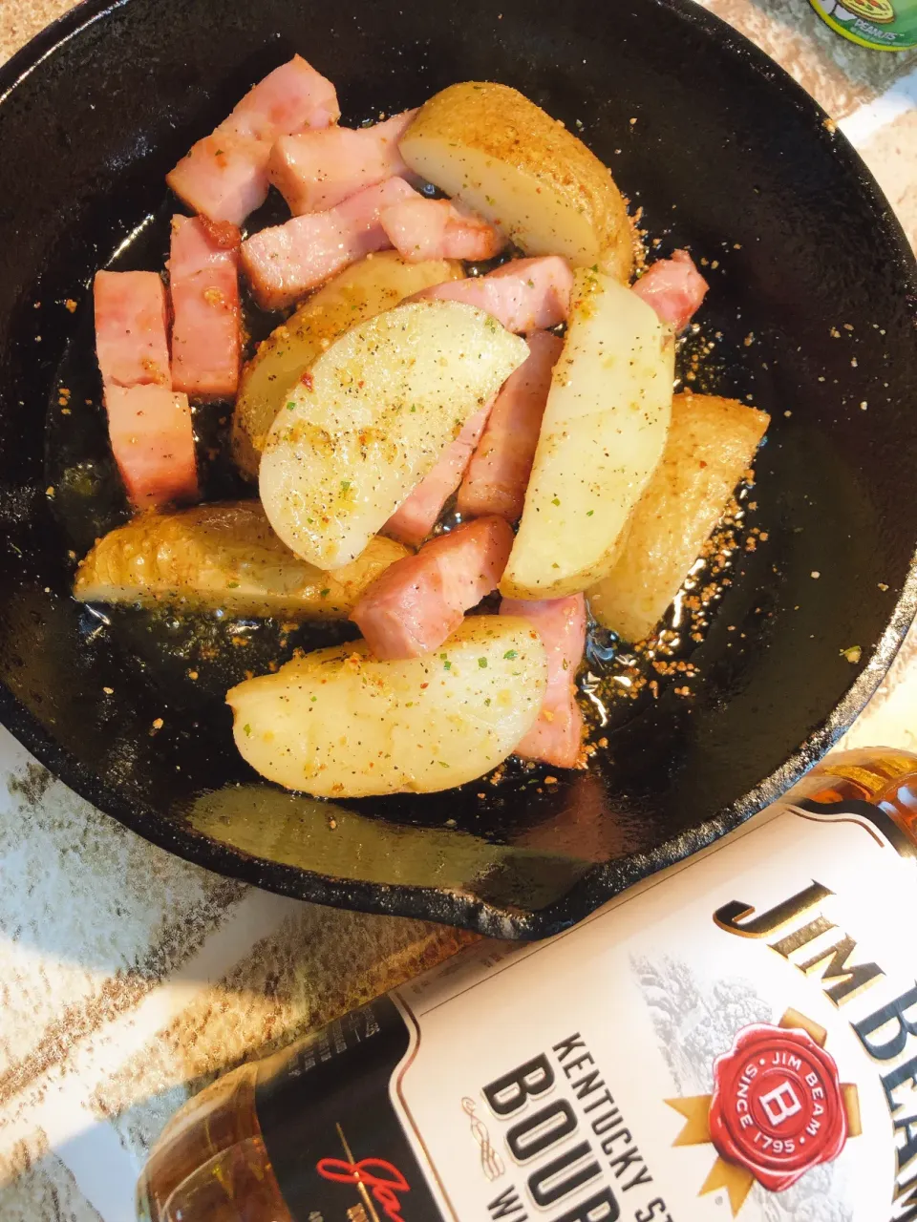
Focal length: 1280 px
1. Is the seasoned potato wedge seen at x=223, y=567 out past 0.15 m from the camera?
Yes
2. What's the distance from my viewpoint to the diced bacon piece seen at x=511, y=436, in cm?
About 21.7 cm
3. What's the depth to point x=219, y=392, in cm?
About 22.1 cm
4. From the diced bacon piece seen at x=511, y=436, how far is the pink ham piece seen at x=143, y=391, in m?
About 0.062 m
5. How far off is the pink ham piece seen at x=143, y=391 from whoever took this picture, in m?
About 0.214 m
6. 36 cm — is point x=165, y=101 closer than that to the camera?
Yes
